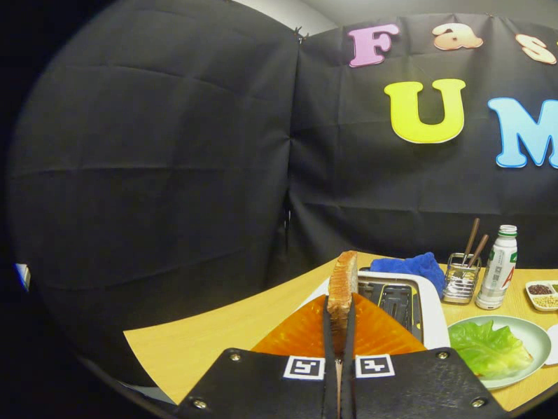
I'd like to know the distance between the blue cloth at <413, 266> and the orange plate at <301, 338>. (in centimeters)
48.0 cm
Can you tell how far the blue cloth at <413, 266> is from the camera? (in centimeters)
45.2 cm
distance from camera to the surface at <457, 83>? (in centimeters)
52.2 cm
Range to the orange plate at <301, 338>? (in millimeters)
87 mm
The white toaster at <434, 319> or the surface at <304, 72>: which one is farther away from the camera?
the surface at <304, 72>
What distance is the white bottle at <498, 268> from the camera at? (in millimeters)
262 mm
